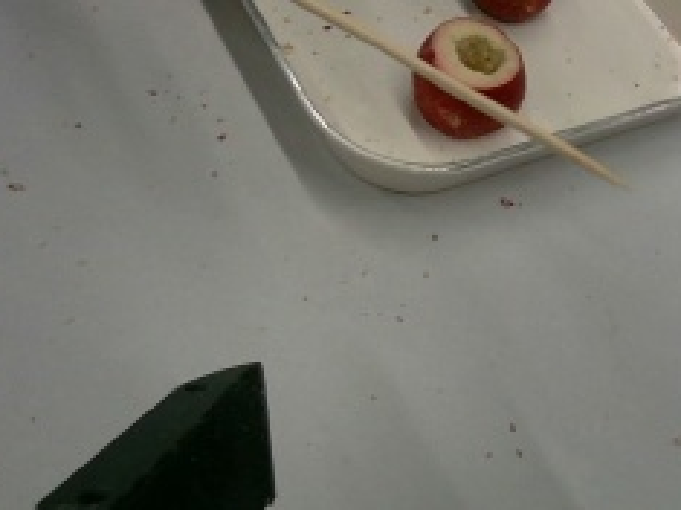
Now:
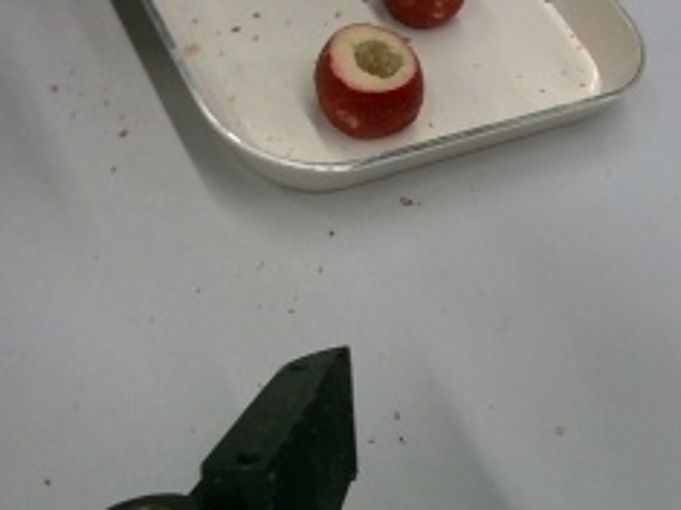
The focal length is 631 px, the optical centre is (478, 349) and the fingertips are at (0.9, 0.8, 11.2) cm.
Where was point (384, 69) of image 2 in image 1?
[484, 65]
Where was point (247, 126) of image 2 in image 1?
[345, 126]
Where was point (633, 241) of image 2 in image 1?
out of view
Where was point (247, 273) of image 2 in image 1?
[353, 280]
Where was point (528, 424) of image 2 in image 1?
[643, 436]
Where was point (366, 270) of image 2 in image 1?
[471, 275]
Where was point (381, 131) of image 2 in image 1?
[481, 130]
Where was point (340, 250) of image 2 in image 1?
[445, 255]
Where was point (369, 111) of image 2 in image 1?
[472, 109]
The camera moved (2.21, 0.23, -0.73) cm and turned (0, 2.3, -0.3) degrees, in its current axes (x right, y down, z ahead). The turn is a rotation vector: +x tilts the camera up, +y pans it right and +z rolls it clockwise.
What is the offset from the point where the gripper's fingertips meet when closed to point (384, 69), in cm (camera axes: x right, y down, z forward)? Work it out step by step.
Match in image 1: (484, 65)
Lens distortion: small
Corrected for the turn = (484, 65) rotated by (0, -2.3, 0.3) degrees = (460, 65)
Shift in x = 460 − 384 = 76 px
Pixels from centre = 460 − 478 = -18 px
Depth = (focal length × move right − pixels from centre × move ahead) / shift = (631 × 2.21 − (-18) × (-0.73)) / 76 = (1394.51 − 13.14) / 76 = 1381.37 / 76 = 18.2 cm
Right of the camera = (x − centre x) × depth / focal length = (384 − 478) × 18.2 / 631 = -2.7 cm
Down from the camera = (y − centre y) × depth / focal length = (69 − 349) × 18.2 / 631 = -8.1 cm
Offset = (right, down, depth) − fingertips = (-2.7, -8.1, 18.2) − (0.9, 0.8, 11.2) = (-3.6, -8.9, 7.0) cm
Would the fingertips close on that exact spot? no
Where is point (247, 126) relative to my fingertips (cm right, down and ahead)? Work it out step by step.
Match in image 1: (345, 126)
Lens distortion: small
Corrected for the turn = (345, 126) rotated by (0, -2.3, 0.3) degrees = (319, 123)
Shift in x = 319 − 247 = 72 px
Pixels from centre = 319 − 478 = -159 px
Depth = (focal length × move right − pixels from centre × move ahead) / shift = (631 × 2.21 − (-159) × (-0.73)) / 72 = (1394.51 − 116.07) / 72 = 1278.44 / 72 = 17.8 cm
Right of the camera = (x − centre x) × depth / focal length = (247 − 478) × 17.8 / 631 = -6.5 cm
Down from the camera = (y − centre y) × depth / focal length = (126 − 349) × 17.8 / 631 = -6.3 cm
Offset = (right, down, depth) − fingertips = (-6.5, -6.3, 17.8) − (0.9, 0.8, 11.2) = (-7.4, -7.1, 6.6) cm
Would the fingertips close on that exact spot? no
